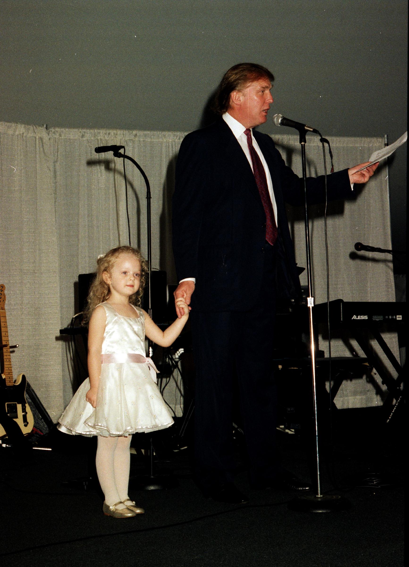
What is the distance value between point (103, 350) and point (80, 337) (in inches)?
116

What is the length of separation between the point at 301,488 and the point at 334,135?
3.95m

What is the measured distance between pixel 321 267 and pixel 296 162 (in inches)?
39.7

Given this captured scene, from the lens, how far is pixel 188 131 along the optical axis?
5199 mm

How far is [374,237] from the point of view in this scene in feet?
17.9

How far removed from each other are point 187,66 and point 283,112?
1079mm

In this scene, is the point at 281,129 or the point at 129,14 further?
the point at 281,129

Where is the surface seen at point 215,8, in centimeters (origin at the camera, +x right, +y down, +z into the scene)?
(7, -160, 332)

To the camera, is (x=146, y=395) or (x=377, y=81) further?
(x=377, y=81)

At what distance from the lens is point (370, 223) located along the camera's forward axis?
5.48 meters

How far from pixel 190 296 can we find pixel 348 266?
3535mm

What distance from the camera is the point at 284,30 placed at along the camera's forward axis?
353cm

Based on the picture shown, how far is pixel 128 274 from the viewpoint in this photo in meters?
2.19

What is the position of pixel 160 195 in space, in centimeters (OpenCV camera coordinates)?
(-39, -79, 516)

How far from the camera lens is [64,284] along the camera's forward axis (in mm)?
4945

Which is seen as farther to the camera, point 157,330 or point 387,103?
point 387,103

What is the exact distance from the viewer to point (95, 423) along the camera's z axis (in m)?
1.99

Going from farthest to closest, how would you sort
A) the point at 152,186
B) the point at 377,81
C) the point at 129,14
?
the point at 152,186 → the point at 377,81 → the point at 129,14

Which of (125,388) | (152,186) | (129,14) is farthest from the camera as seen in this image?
(152,186)

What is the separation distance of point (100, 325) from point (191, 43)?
7.76ft

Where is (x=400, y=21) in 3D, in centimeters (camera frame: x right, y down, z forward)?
(118, -157, 344)

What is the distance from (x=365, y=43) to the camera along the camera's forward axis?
3.68 meters

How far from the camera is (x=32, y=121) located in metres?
4.80
